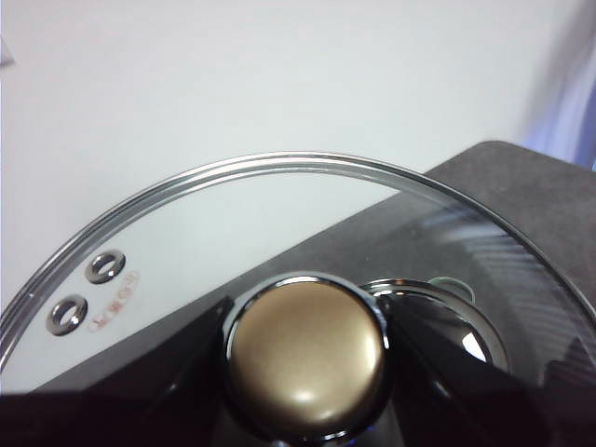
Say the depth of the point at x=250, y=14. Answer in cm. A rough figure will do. 63 cm
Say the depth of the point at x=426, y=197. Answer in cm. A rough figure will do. 20 cm
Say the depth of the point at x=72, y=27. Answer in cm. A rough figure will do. 52 cm
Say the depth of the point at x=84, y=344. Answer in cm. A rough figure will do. 69 cm
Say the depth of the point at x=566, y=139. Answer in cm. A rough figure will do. 137 cm
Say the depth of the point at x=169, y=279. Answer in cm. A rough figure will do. 75 cm
